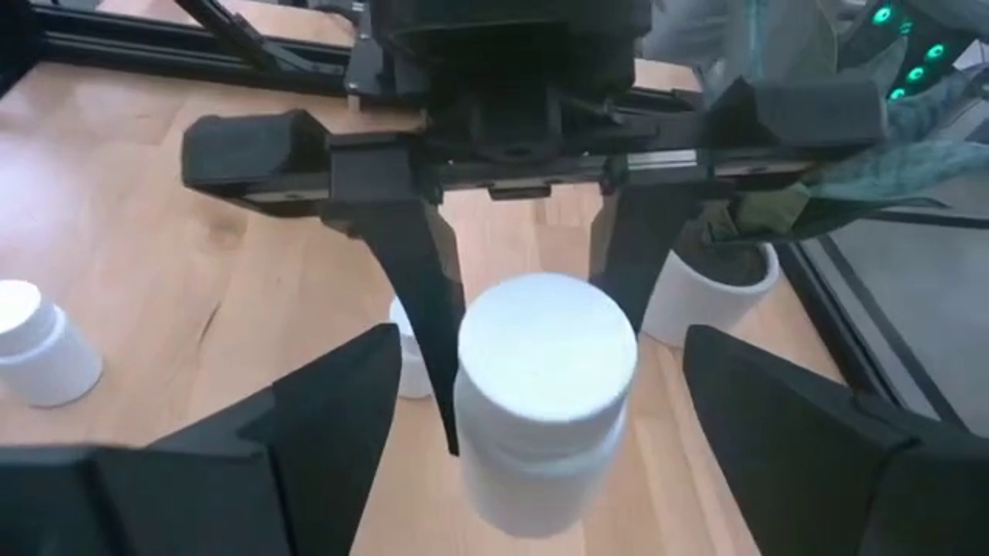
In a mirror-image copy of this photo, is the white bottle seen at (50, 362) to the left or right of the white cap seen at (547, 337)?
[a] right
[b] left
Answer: [a]
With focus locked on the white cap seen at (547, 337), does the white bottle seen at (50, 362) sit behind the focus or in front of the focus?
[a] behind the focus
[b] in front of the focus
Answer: [a]
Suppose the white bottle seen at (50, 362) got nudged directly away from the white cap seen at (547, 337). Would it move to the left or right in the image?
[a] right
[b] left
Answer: [b]
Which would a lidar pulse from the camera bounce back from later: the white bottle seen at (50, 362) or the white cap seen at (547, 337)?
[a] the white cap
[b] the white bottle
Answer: [b]
